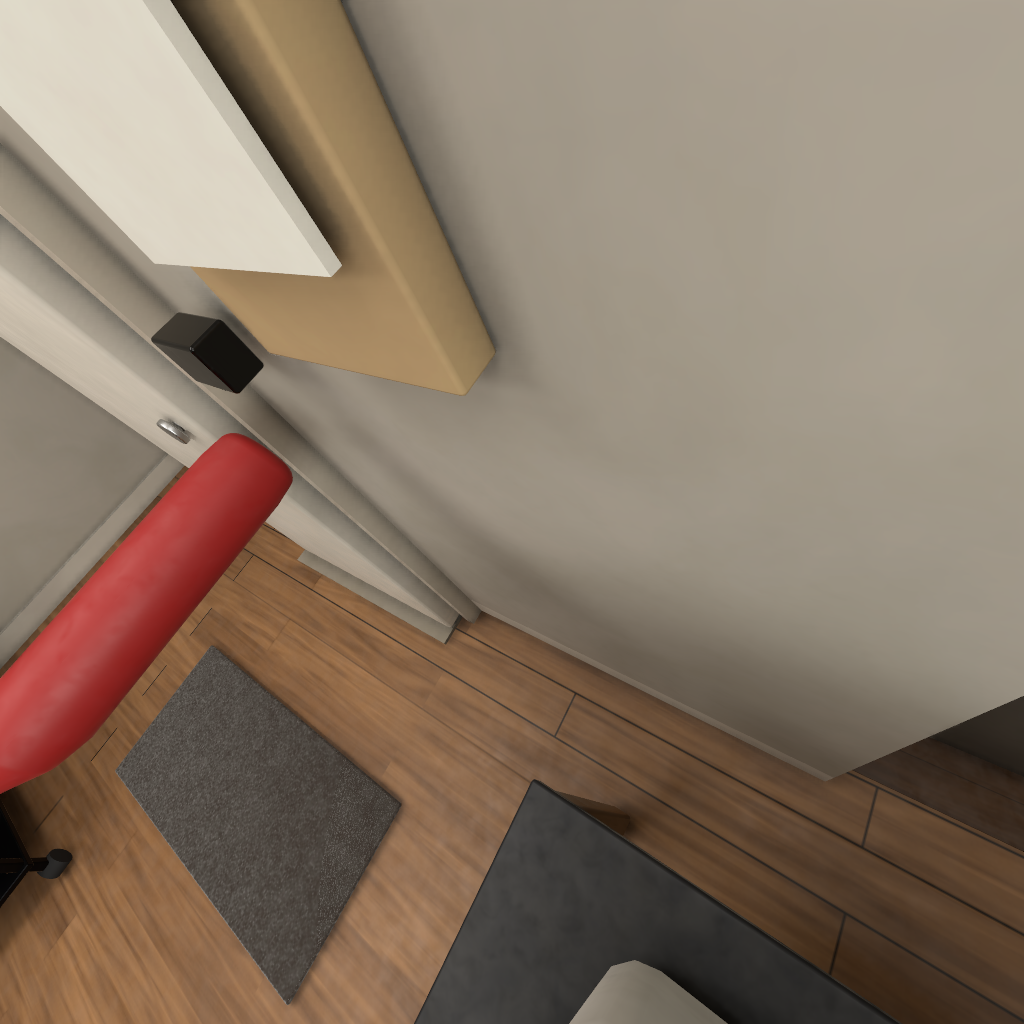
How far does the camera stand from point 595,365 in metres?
0.34

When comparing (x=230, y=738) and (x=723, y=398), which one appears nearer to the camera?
(x=723, y=398)

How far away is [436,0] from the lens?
8.03 inches

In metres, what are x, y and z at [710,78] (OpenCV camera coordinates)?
(0.072, -0.157, 0.180)

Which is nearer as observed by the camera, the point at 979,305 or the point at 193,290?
the point at 979,305

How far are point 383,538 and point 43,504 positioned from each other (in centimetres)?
211.5

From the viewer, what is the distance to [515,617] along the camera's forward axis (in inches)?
55.41

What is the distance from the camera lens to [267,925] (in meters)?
1.33

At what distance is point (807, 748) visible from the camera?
3.123 feet

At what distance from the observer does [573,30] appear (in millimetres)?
189

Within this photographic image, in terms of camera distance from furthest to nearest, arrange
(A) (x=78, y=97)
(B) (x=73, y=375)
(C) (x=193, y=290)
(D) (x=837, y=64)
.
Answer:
(B) (x=73, y=375), (C) (x=193, y=290), (A) (x=78, y=97), (D) (x=837, y=64)

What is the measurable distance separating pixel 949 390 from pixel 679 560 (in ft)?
1.07

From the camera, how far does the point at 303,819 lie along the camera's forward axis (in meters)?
1.45

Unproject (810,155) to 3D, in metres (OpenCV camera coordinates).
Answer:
(0.111, -0.132, 0.184)

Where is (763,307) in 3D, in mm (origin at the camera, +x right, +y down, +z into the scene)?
(123, -100, 244)

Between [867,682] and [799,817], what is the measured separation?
2.574 feet

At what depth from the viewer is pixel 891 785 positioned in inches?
42.77

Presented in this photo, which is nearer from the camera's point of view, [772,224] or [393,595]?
[772,224]

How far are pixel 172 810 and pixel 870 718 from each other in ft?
6.42

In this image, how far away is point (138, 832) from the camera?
1.62 metres

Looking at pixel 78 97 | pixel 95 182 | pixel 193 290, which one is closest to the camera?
pixel 78 97

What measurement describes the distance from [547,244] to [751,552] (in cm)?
31.7

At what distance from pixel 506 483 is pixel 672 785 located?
3.341ft
